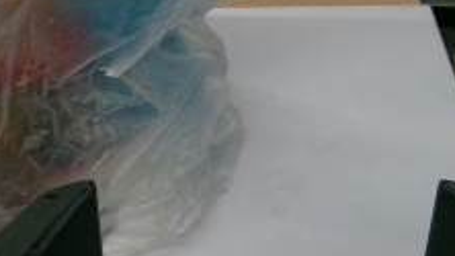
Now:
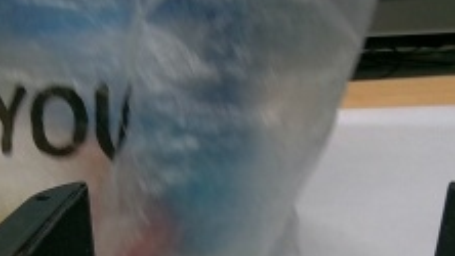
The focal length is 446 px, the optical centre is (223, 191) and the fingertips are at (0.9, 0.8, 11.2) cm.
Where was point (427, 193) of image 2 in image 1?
[365, 73]
